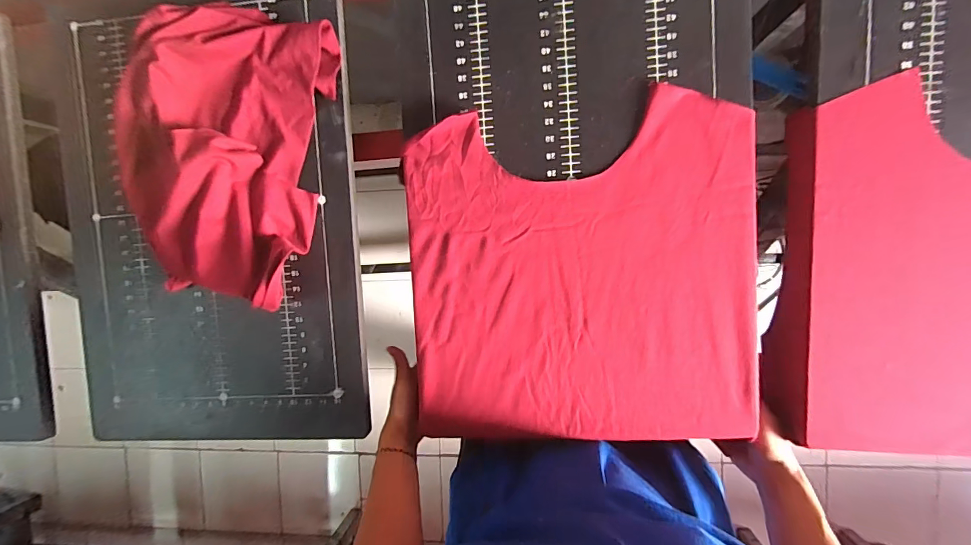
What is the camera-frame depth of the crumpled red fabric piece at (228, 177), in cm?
51.0
